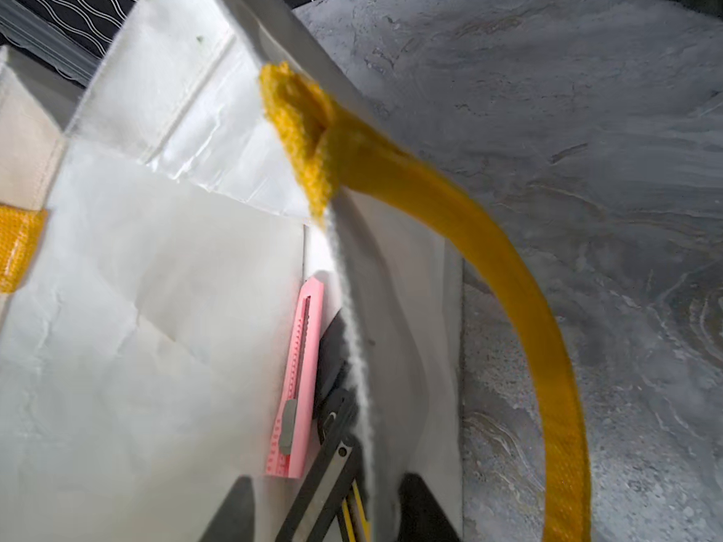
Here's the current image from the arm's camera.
depth of the yellow handle at (309, 131) = 8 cm.
the yellow handle at (309, 131) up/down offset (gripper frame) = Up: 7 cm.
